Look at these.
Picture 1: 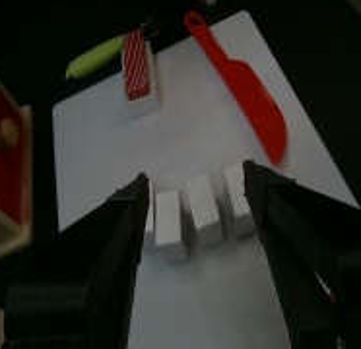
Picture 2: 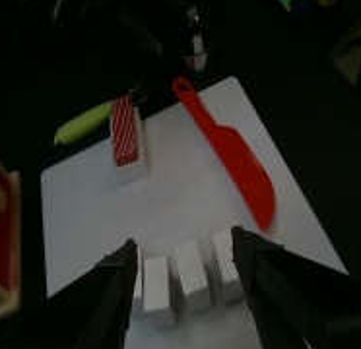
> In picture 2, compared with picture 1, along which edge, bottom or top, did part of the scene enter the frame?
top
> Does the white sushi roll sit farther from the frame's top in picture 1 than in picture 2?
no
